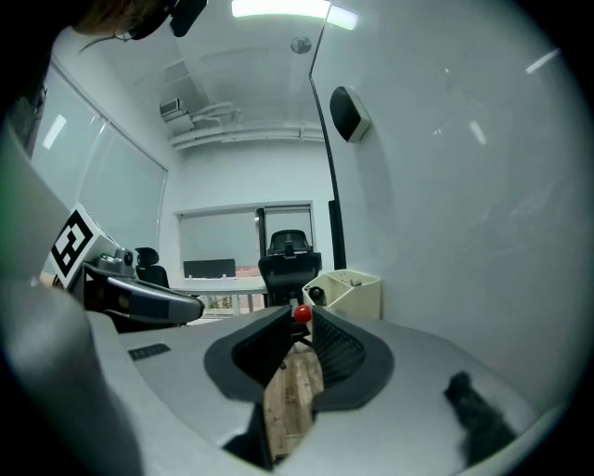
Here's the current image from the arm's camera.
I'm trying to tell which is farther from the camera, point x=253, y=251 or the point seen at x=357, y=290.
It would be point x=253, y=251.

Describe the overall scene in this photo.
This is a wide-angle view of a bright indoor room with pale walls, office chairs and a white table near the far windows. In the foreground are dark gripper fingers, a small red round object and a cream-coloured box-like container. A black-and-white square marker is visible on the left.

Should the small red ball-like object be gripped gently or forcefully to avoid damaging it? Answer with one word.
Gently

Please determine whether point x=366, y=333 is closer to the camera than point x=221, y=136. Write 1 for yes and 0 for no.
1

Estimate how far from the lens the red knob seen at x=302, y=314 is. Measure in m.
The red knob seen at x=302, y=314 sits about 0.2 m away.

Camera-to-point x=308, y=218 range? Measure in m.
2.2 m, roughly.

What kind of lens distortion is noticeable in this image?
The view is strongly curved with dark corners, as from a fisheye lens.

